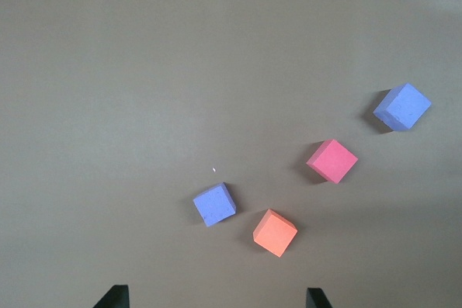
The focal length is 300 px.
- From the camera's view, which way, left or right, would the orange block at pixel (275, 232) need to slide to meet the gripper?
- Left.
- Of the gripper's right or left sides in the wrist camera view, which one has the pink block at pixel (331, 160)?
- Right.
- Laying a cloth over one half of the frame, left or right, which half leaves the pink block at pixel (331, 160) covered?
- Right.
